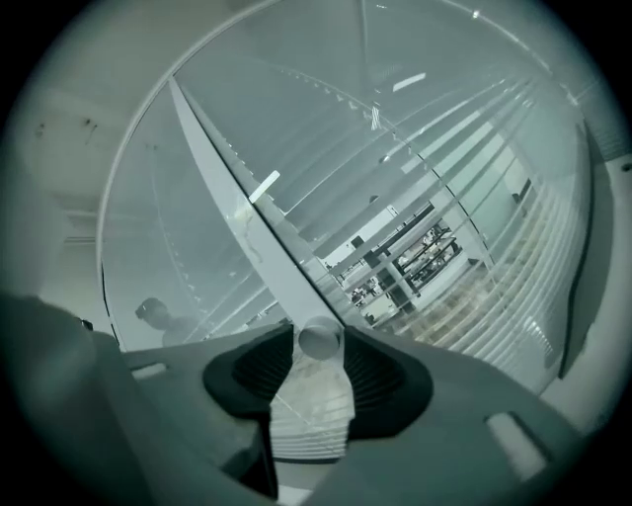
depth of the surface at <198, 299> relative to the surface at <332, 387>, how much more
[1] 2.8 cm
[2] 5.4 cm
[2]
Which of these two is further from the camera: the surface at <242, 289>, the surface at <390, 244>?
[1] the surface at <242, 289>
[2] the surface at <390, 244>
[1]
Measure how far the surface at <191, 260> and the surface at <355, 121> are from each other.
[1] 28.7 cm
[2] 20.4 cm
[1]
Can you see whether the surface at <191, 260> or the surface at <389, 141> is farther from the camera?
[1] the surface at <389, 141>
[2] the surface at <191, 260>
[2]
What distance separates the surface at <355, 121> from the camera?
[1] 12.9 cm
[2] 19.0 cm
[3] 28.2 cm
[1]
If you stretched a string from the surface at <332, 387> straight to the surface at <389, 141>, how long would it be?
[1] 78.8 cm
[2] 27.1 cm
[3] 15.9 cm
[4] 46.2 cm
[2]
